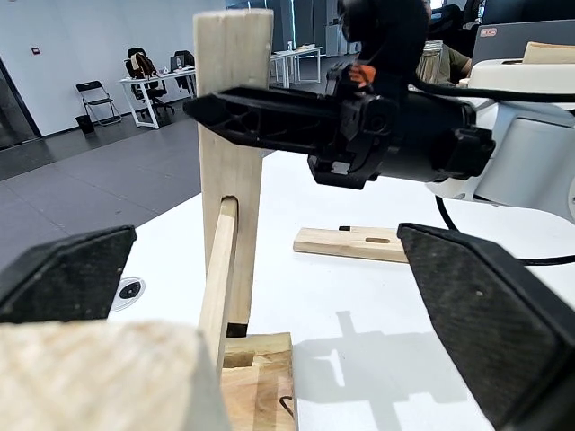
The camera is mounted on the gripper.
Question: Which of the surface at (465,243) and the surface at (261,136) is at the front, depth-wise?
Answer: The surface at (465,243)

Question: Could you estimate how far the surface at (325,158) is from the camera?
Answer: 5.6 inches

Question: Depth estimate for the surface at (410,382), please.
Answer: 9.7 inches

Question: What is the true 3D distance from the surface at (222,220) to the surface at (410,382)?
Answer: 9.0 inches

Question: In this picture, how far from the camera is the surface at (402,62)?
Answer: 5.1 inches

